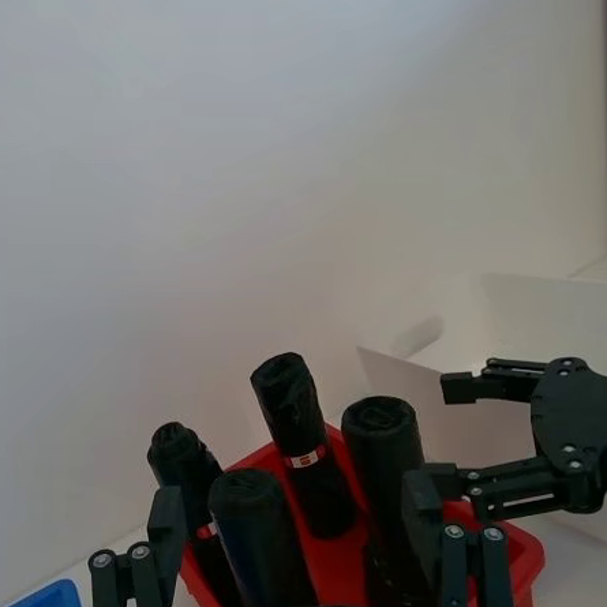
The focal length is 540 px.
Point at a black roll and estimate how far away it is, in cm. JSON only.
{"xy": [248, 505], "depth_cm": 26.9}
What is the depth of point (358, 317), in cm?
62.9
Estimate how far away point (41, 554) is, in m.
0.49
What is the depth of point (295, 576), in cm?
28.9
